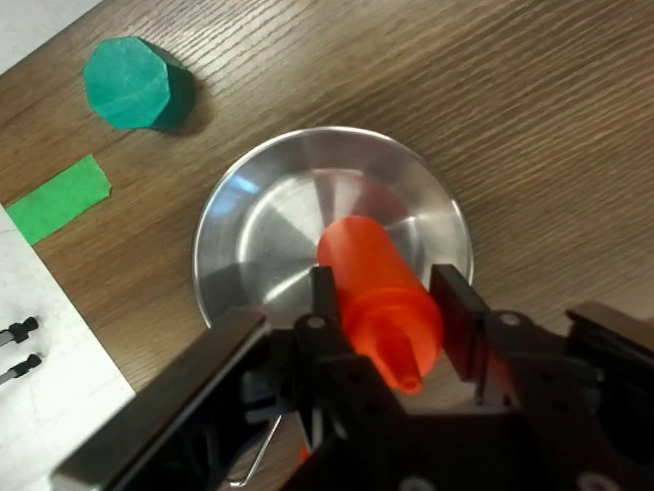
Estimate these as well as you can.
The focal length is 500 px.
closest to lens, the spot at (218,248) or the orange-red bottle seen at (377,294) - the orange-red bottle seen at (377,294)
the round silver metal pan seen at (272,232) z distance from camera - 26.9 cm
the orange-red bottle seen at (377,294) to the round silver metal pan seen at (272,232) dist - 13.2 cm
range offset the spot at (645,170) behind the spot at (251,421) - 17.1 cm
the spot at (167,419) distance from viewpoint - 8.8 cm
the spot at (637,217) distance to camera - 27.1 cm
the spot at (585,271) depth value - 27.8 cm
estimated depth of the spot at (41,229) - 27.3 cm
